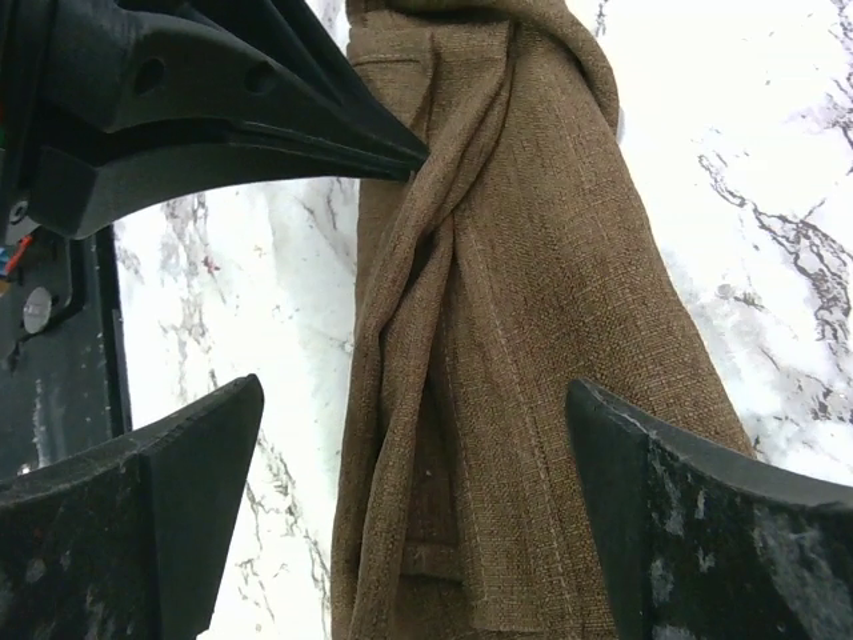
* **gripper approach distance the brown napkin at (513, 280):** 40 millimetres.
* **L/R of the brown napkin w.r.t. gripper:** Right.
